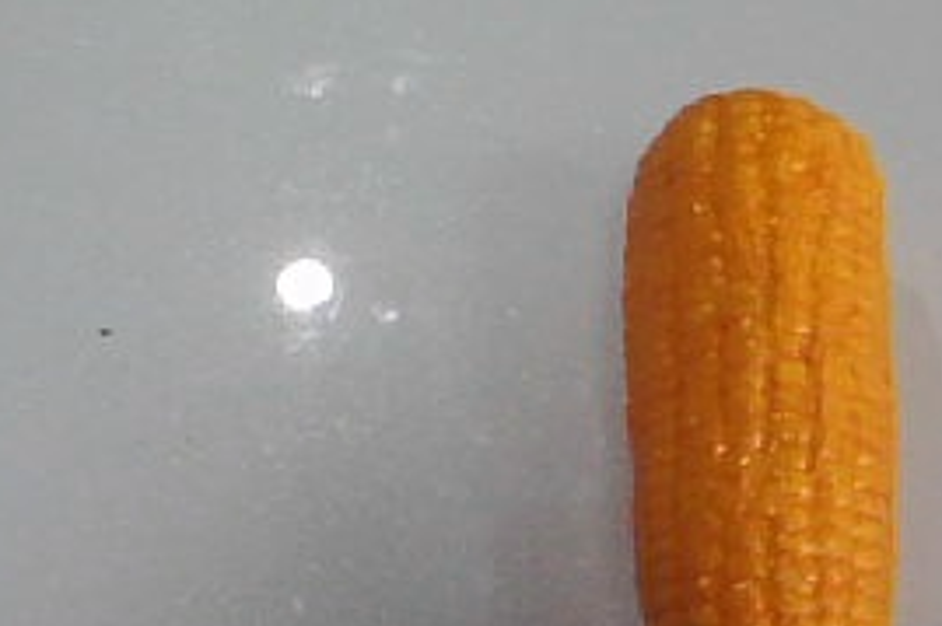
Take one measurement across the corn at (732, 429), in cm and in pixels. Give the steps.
True size: about 4.7 cm
Opposite edges: (632, 436), (894, 419)
Apparent size = sqrt((894 - 632)^2 + (436 - 419)^2) = 263 px
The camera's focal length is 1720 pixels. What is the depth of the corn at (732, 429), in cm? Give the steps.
Distance from the camera = focal length * true size / apparent size = 1720 * 4.7 / 263 = 30.7 cm
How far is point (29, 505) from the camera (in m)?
0.363
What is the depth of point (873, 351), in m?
0.313
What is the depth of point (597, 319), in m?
0.364
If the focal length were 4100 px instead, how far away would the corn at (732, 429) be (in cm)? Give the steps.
Distance from the camera = focal length * true size / apparent size = 4100 * 4.7 / 263 = 73.3 cm
